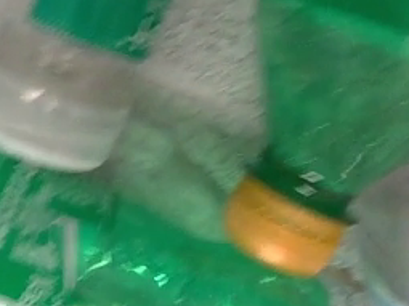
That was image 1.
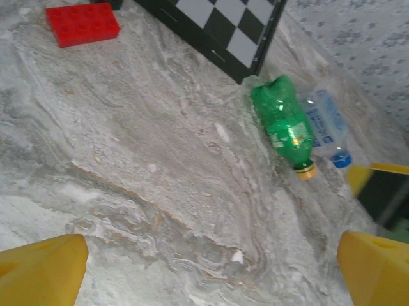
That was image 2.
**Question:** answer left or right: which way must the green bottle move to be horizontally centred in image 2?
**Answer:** left

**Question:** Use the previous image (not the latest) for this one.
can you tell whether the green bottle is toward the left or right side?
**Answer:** left

